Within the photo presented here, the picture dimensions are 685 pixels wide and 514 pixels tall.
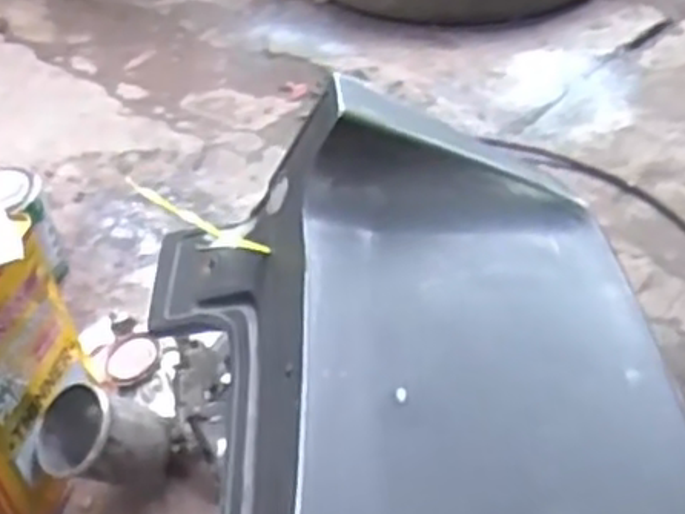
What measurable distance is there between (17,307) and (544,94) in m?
0.813

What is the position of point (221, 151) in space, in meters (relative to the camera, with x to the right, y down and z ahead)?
(-0.162, -0.143, 1.235)

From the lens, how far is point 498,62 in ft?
4.484

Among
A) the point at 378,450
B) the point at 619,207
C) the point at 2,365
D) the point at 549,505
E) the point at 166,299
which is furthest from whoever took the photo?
the point at 619,207

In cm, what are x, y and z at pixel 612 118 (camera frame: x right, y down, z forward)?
(36.6, -18.8, 123.7)

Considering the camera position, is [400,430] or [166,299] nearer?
[400,430]

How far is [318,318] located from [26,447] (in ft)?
1.596

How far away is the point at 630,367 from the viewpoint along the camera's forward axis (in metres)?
0.362

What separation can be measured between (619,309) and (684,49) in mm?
1102

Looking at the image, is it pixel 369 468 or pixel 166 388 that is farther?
pixel 166 388

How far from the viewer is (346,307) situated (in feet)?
1.377

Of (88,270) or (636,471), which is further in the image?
(88,270)

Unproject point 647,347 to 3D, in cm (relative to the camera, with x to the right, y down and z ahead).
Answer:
(12.1, 3.6, 36.8)

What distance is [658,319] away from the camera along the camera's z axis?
97.2cm

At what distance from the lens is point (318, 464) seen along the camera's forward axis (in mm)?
365

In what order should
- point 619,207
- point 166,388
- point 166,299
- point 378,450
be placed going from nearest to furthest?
point 378,450 < point 166,299 < point 166,388 < point 619,207

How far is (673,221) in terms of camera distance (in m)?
1.074

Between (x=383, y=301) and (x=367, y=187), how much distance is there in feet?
0.209

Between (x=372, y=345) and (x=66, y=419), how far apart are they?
19.87 inches

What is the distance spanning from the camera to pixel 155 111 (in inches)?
53.29

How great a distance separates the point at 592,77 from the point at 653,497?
1.075 meters

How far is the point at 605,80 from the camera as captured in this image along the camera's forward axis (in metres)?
1.304

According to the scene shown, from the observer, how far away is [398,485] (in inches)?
13.87
